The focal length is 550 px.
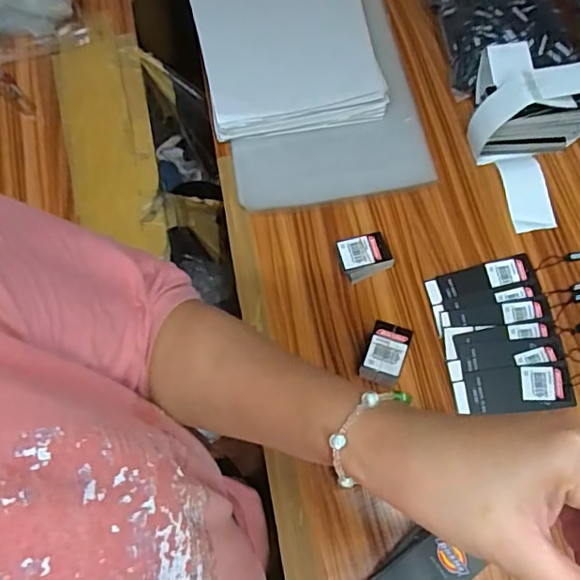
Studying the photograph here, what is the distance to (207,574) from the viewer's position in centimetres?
29.1

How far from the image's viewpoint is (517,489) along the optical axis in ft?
0.62

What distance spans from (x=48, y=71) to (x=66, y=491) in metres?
0.69

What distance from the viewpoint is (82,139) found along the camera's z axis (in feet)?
2.33

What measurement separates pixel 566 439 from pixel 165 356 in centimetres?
21.9

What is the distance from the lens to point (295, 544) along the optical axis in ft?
1.61

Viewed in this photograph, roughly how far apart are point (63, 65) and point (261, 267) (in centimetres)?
38.6

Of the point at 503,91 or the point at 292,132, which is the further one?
the point at 292,132

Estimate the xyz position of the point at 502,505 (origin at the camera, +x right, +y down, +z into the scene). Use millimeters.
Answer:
(81, 82, 192)

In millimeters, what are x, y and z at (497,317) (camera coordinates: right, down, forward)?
(224, 32, 565)

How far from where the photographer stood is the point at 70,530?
21.7cm

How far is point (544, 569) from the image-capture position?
0.18 meters

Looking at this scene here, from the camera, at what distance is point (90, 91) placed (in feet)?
2.45

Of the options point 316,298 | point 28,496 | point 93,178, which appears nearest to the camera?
point 28,496

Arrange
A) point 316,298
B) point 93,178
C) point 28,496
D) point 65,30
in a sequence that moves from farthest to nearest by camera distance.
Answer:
1. point 65,30
2. point 93,178
3. point 316,298
4. point 28,496

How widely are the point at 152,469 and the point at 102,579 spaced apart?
0.05 meters

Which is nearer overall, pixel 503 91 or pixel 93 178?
pixel 503 91

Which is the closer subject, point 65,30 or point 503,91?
point 503,91

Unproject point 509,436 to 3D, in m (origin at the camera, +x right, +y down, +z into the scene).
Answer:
(0.084, 0.057, 0.196)

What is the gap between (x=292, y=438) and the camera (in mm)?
271

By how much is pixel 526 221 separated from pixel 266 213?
11.78 inches

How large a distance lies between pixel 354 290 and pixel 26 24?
56.0cm

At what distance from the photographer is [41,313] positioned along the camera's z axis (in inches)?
10.62
